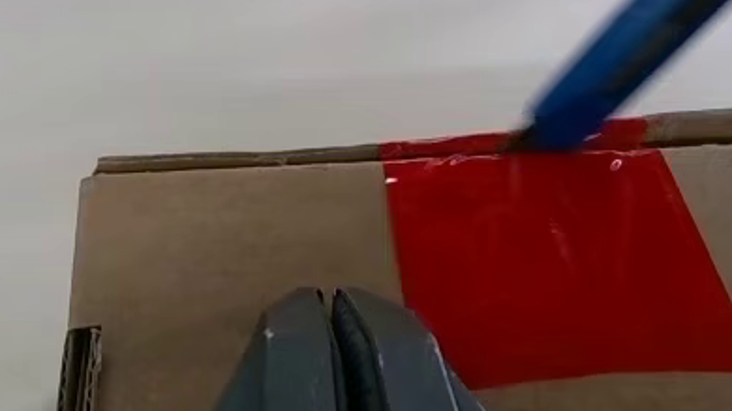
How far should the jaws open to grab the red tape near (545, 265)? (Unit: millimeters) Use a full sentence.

The red tape near (545, 265) is roughly 47 mm across.

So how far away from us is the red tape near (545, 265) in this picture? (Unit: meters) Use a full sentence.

The camera sees the red tape near (545, 265) at a depth of 0.111 m.

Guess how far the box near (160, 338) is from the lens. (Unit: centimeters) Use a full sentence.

The box near (160, 338) has a depth from the camera of 10.5 cm.

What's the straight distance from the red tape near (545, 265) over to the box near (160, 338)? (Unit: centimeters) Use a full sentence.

The red tape near (545, 265) and the box near (160, 338) sit about 5.8 cm from each other.

